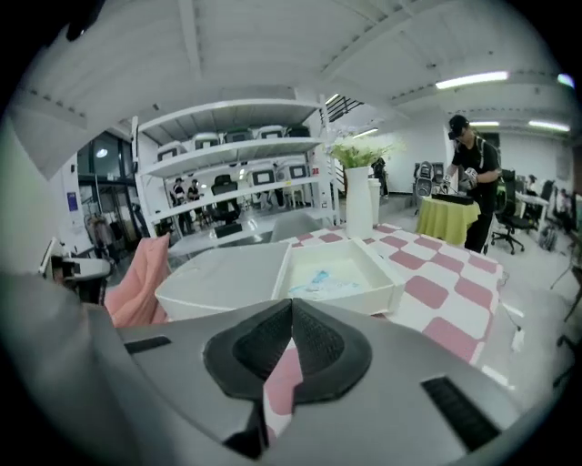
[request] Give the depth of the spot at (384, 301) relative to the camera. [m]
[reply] 0.158 m.
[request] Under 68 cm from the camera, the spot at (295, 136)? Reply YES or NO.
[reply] NO.
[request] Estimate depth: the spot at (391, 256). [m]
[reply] 0.319 m.
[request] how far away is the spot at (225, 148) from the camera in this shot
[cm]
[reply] 104.8 cm.
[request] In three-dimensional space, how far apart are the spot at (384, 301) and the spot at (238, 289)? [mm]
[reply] 214 mm.
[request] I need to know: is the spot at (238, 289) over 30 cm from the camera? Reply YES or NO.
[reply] NO.
